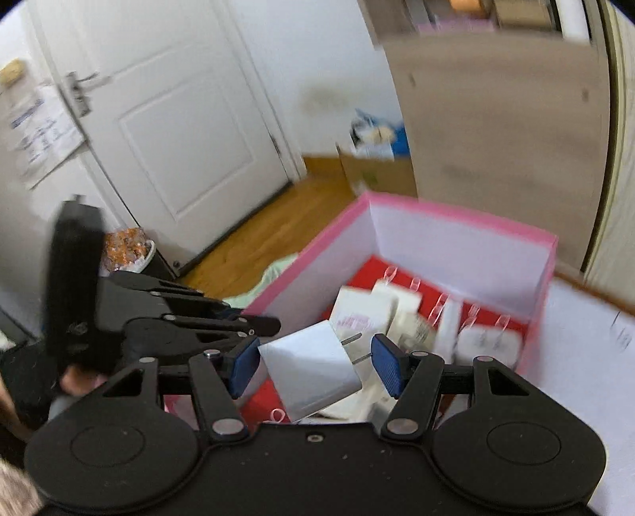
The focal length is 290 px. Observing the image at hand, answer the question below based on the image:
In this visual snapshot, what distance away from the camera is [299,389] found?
127 millimetres

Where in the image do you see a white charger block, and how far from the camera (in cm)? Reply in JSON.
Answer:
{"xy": [314, 369], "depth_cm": 13.0}

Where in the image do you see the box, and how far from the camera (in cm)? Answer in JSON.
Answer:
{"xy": [318, 258], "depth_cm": 29.1}

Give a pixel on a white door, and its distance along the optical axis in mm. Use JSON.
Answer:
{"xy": [167, 119], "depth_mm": 980}

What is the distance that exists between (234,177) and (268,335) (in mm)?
1214

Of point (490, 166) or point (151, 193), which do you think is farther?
point (151, 193)

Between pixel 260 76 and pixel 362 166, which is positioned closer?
pixel 362 166

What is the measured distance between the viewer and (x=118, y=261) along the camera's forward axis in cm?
97.5

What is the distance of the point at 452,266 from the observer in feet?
0.942

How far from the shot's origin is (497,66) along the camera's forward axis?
0.341m

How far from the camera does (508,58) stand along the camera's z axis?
0.313 metres

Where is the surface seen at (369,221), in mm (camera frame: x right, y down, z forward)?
(64, -63, 332)

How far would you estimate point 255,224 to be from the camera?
1.344 m

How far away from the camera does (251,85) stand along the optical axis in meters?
1.169

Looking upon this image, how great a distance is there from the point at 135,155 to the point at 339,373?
1205 mm

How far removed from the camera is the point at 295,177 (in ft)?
5.008

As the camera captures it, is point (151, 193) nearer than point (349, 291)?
No

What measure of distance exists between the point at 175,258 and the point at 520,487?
136.5 cm

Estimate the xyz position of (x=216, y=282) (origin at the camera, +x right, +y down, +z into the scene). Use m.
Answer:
(-0.377, 0.024, 1.113)

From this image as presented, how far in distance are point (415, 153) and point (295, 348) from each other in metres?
0.638
